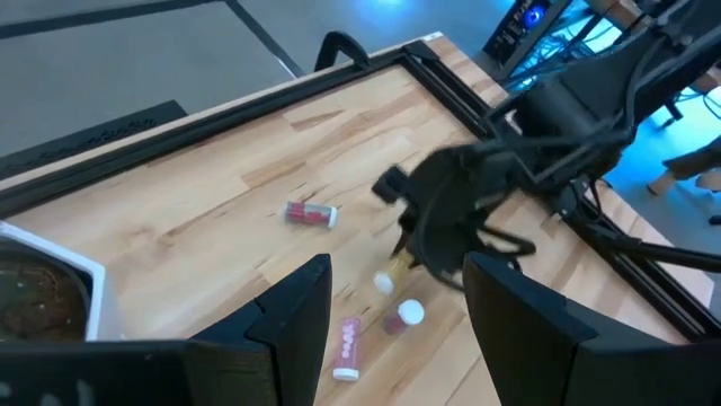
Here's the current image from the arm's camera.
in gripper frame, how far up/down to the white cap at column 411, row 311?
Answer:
down: 186 millimeters
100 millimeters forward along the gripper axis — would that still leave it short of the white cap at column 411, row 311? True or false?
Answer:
true
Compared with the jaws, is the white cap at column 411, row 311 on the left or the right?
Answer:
right
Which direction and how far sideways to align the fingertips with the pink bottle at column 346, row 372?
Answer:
left: 29 millimeters
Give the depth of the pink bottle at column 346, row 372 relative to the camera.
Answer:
approximately 375 millimeters
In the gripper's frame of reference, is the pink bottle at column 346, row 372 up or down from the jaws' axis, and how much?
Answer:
down: 234 millimeters
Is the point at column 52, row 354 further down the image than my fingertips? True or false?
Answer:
true
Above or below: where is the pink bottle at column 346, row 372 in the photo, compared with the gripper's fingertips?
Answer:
below
